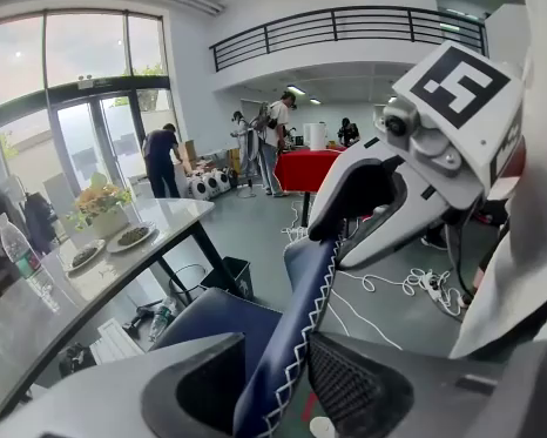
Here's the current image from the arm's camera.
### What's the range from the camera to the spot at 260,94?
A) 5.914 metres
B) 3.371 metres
A) 5.914 metres

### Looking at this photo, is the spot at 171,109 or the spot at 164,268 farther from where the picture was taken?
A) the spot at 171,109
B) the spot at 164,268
A) the spot at 171,109

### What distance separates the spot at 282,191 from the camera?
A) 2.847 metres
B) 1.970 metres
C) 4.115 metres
A) 2.847 metres

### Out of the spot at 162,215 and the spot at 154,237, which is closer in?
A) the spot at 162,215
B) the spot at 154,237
B) the spot at 154,237

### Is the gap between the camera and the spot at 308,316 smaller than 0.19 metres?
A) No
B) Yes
B) Yes

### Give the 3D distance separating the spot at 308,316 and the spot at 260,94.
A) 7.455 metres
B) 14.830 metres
A) 7.455 metres

